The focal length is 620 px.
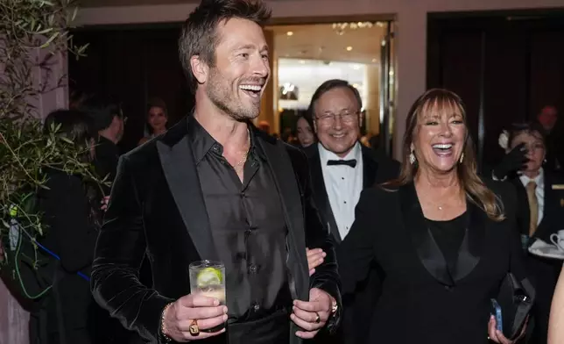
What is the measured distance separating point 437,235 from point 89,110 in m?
2.63

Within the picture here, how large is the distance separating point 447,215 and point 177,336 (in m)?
1.35

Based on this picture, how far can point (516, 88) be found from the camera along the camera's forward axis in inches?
275

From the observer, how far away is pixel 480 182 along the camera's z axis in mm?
2609

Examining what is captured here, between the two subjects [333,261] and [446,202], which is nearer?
[333,261]

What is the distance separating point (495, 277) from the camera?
7.91ft

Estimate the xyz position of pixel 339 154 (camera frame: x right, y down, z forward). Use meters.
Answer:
(0.33, -0.10, 3.65)

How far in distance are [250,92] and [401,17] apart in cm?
530

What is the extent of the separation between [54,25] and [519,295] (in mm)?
2041

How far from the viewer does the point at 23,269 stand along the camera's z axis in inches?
117

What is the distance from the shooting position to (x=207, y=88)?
6.11 feet

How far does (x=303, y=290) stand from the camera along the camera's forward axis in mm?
1885

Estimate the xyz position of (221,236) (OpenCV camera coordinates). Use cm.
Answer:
(-17, 18, 179)

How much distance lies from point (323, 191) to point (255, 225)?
5.61 ft

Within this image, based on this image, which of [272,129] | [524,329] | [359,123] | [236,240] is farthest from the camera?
[272,129]

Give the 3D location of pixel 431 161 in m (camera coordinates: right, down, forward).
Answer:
(0.62, -0.04, 2.60)

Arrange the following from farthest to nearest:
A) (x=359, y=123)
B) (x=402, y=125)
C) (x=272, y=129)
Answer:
(x=272, y=129), (x=402, y=125), (x=359, y=123)

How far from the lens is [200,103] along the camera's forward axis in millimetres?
1904

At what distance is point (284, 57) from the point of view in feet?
37.7

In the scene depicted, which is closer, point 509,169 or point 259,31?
point 259,31

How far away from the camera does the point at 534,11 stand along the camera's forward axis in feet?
21.8

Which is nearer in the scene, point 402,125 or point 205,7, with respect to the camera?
point 205,7

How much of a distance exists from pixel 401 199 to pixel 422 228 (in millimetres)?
167
